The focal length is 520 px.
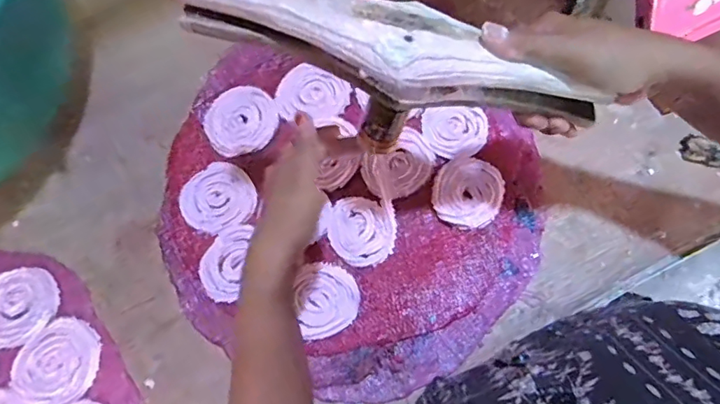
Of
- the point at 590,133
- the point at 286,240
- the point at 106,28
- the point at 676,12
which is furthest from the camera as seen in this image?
the point at 106,28

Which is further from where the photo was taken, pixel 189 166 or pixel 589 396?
pixel 189 166

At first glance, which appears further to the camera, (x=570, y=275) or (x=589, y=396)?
(x=570, y=275)

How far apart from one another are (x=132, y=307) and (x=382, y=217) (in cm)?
26.2

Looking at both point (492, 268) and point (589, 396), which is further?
point (492, 268)

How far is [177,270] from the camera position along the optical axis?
0.539 meters

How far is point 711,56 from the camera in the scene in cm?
31.1

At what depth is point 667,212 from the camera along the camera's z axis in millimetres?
502

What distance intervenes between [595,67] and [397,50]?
131mm

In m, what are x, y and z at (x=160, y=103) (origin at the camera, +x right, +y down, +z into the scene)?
(-0.229, -0.114, 0.617)

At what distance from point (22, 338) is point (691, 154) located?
0.691 meters

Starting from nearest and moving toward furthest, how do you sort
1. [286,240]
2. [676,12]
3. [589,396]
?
[589,396] < [286,240] < [676,12]

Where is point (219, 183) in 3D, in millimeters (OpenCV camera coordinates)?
(-146, -20, 555)

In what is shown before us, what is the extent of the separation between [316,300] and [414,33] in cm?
28.3

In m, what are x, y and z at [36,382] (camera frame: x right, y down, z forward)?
(-0.299, 0.168, 0.517)

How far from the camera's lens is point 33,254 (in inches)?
22.20

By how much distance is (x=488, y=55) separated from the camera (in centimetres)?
32.5

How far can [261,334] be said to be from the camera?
1.203 feet

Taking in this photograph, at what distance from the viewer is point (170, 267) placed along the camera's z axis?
1.775ft

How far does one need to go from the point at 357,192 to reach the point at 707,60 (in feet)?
1.072

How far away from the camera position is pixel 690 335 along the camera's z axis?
0.948 ft

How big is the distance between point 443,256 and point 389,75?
23.8 cm

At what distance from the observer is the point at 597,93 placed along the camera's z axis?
1.100 feet
